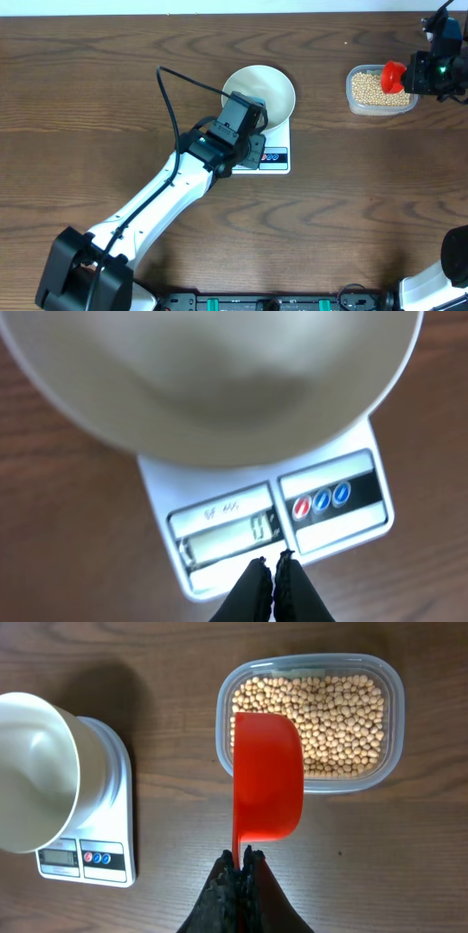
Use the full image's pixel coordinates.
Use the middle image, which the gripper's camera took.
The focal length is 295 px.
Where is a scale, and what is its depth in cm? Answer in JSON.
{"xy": [255, 482], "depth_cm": 18.8}
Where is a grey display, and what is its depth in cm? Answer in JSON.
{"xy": [225, 547], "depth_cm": 18.7}
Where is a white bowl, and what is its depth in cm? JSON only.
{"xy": [210, 392], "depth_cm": 17.4}
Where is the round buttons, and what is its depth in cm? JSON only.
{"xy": [321, 499], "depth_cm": 19.5}
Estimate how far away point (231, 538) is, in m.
0.187
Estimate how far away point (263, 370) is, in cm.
17.7
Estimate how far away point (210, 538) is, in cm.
18.5
